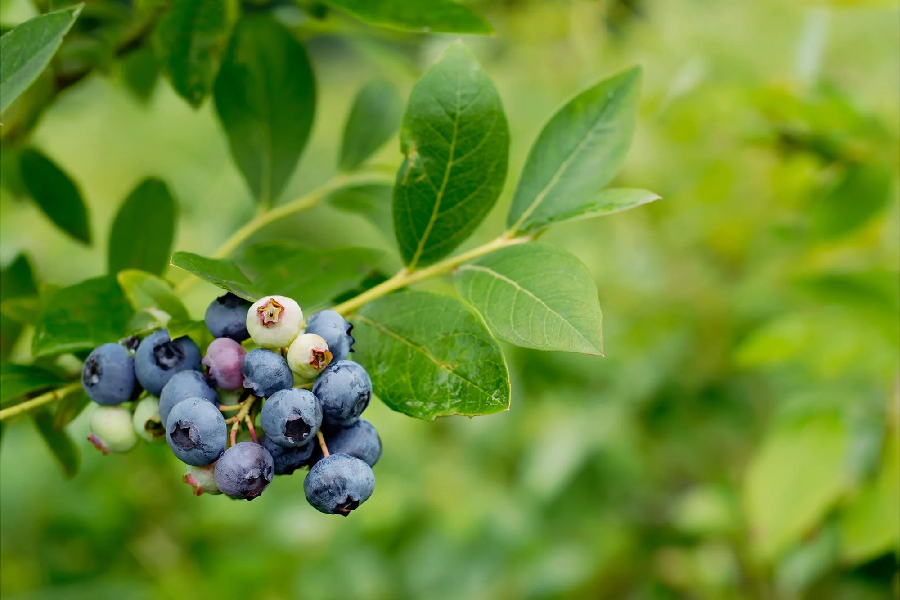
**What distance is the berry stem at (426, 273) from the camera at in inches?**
10.3 in

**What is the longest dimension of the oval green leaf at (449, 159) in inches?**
2.0 in

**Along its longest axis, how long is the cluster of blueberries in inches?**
2.5 in

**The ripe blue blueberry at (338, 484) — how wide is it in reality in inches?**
0.6 in

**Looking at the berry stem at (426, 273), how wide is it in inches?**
0.1 in

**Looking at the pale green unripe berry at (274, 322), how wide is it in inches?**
0.5 in

